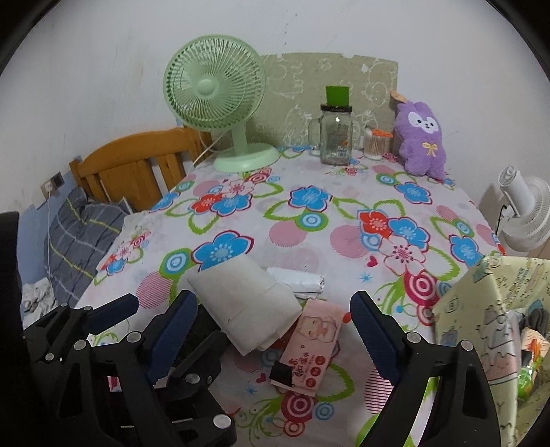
the spot at x=203, y=110 vs the spot at x=136, y=258 closest	spot at x=136, y=258
more distant of the spot at x=295, y=279 / the spot at x=211, y=252	spot at x=211, y=252
depth reading for the spot at x=294, y=97 (m)	0.490
distance camera to the spot at x=267, y=256 (m)	0.266
